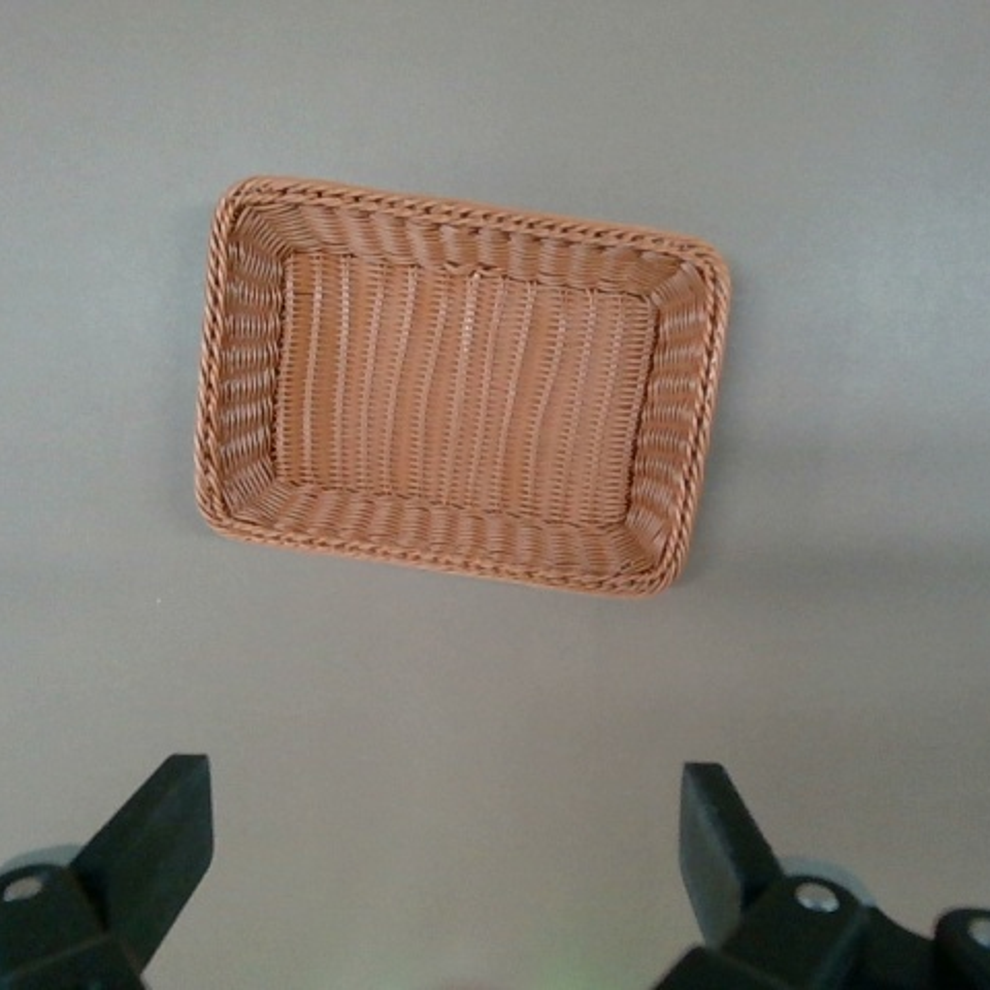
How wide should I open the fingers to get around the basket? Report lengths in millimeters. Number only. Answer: 242
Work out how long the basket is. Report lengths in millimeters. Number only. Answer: 346
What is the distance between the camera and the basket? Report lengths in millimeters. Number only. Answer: 595
